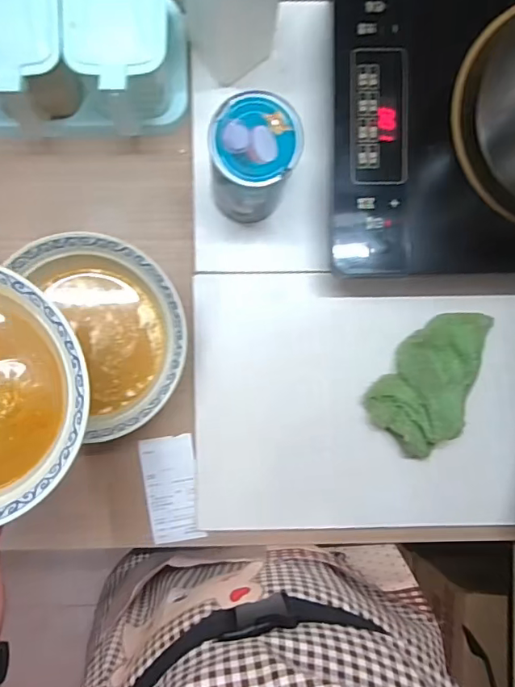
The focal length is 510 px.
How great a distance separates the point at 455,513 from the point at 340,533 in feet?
0.393

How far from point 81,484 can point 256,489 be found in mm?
183

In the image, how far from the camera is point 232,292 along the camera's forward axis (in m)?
0.526

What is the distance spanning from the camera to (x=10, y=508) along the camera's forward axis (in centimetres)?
33.0

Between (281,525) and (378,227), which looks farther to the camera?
(281,525)

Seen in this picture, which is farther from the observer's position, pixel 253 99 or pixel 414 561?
pixel 414 561

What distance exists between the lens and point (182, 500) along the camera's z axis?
517 mm

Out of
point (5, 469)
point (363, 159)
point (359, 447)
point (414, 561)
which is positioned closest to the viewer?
point (5, 469)

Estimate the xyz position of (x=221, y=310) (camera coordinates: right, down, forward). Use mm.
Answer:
(-38, -31, 524)

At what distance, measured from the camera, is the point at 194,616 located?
376 mm

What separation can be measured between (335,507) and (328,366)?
14.9cm

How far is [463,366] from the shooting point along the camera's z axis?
1.738 ft

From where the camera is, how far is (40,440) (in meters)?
0.359

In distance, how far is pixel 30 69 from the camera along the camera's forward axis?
432 mm

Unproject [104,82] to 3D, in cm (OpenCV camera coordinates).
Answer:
(-12.6, -21.1, 43.1)

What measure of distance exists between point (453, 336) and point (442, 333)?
0.039ft

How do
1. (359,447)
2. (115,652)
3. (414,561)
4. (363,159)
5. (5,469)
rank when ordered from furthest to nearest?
1. (414,561)
2. (359,447)
3. (363,159)
4. (115,652)
5. (5,469)

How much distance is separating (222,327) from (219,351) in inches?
0.98

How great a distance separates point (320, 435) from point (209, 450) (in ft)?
0.389

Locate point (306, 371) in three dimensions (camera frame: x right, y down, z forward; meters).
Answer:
(0.050, 0.032, 0.537)

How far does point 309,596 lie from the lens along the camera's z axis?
15.19 inches

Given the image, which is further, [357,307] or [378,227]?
[357,307]

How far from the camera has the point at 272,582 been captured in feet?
1.325
